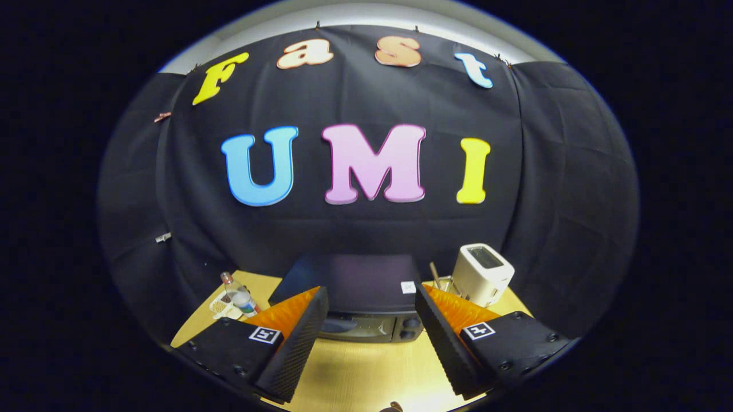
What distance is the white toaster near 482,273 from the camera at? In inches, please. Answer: Depth: 15.5 in.
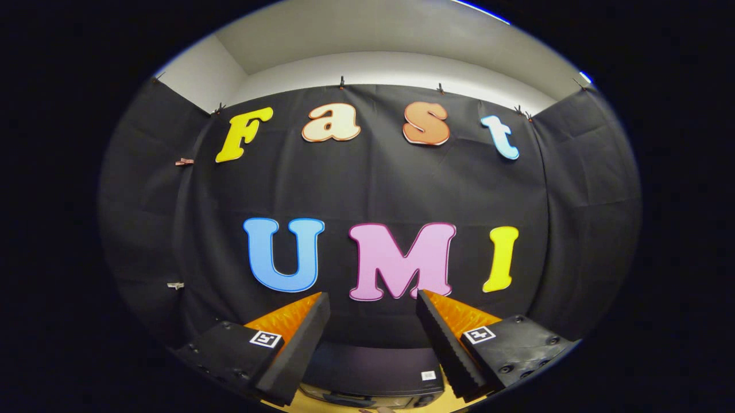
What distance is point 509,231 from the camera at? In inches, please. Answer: Depth: 21.8 in.
